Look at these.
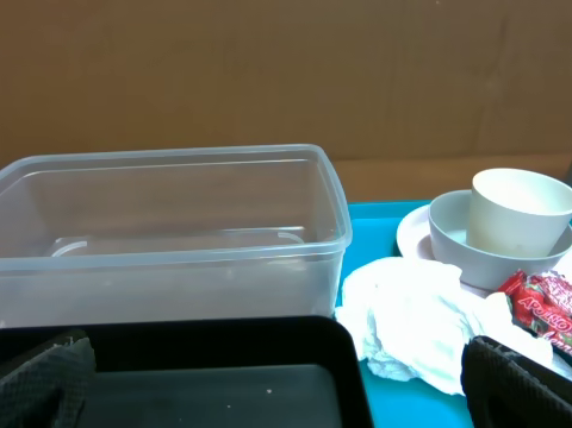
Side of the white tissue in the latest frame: right.
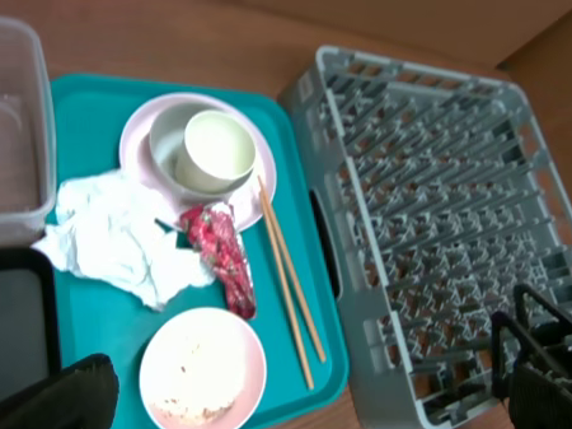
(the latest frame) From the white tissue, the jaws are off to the right as seen in the photo.
